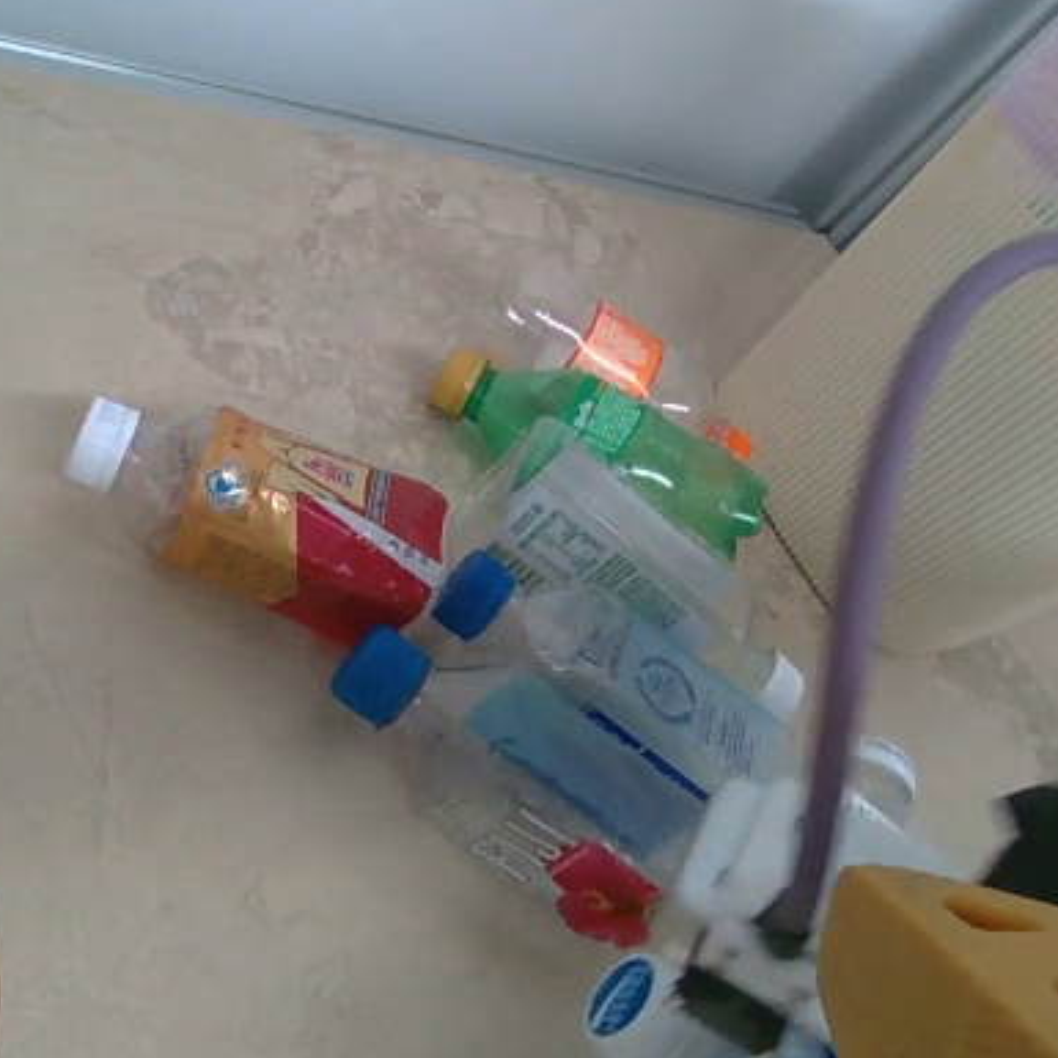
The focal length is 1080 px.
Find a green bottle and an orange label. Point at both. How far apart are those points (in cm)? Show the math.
Green bottle: pixel (677, 468), depth ~ 48.2 cm
Orange label: pixel (622, 350), depth ~ 51.6 cm
Offset in the image plane ~ 6.1 cm
Depth offset = 51.6 - 48.2 = 3.4 cm
Total distance = sqrt(offset in the image plane**2 + depth offset**2) = sqrt(6.1**2 + 3.4**2) = 7.0 cm
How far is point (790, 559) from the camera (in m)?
0.595
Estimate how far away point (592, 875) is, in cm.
35.3
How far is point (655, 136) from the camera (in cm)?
86.6
